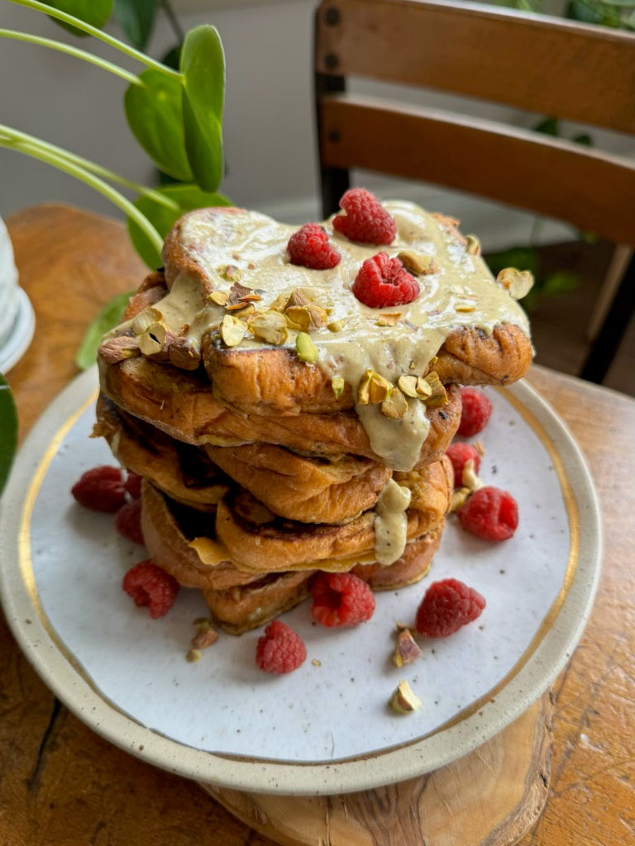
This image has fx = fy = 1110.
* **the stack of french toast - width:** 5.3 inches.
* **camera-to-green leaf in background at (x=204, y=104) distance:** 15.8 inches.
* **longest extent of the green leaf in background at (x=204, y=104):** 2.3 inches.
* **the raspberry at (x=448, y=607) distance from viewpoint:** 15.6 inches.
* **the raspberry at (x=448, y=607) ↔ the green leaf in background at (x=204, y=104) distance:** 7.9 inches.
